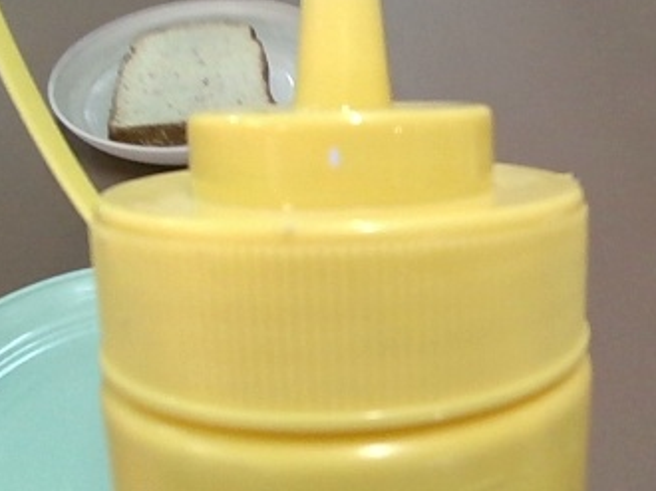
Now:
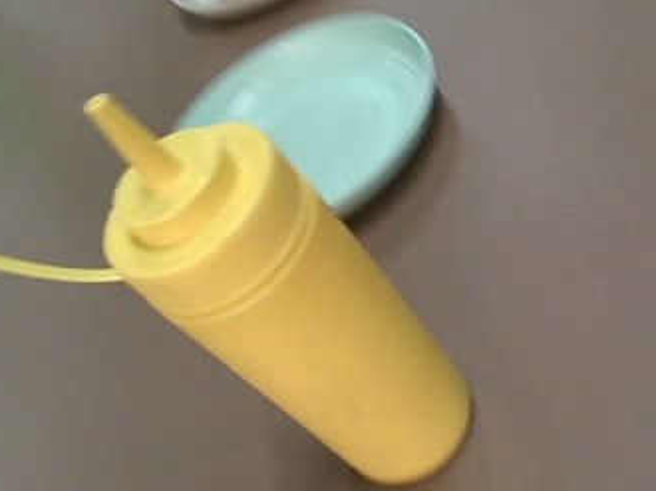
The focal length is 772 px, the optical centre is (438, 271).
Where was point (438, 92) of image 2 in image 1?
hidden
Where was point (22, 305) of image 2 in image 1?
out of view
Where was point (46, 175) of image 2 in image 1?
out of view
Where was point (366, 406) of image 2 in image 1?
out of view
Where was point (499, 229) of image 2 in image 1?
out of view
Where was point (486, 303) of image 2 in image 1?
out of view
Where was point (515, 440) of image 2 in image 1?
out of view
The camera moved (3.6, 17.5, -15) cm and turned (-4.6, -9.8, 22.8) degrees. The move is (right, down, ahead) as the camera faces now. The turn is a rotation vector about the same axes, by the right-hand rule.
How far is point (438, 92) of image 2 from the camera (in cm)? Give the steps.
In image 1: hidden, so can't triangulate
Depth by eye ≈ 49.1 cm
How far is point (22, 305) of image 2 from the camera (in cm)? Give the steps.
In image 1: out of view, so can't triangulate
Depth by eye ≈ 53.2 cm
